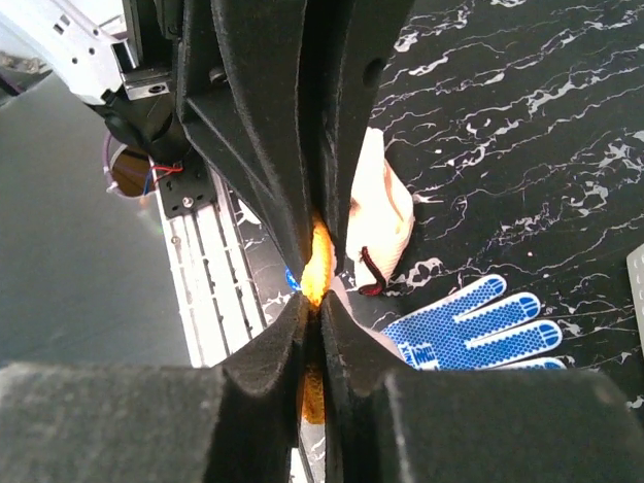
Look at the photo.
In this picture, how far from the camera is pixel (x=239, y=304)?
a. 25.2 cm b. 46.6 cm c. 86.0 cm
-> b
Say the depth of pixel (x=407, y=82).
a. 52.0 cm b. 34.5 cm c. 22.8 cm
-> a
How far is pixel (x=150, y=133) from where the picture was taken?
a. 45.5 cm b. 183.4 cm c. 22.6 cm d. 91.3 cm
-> a
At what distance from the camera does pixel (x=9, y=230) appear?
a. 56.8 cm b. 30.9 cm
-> a
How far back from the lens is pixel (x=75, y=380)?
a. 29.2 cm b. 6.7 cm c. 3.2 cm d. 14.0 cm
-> c
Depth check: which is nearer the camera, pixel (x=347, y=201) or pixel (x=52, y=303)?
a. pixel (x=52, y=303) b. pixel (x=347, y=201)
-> b
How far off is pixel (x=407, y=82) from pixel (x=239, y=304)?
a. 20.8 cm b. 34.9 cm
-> b
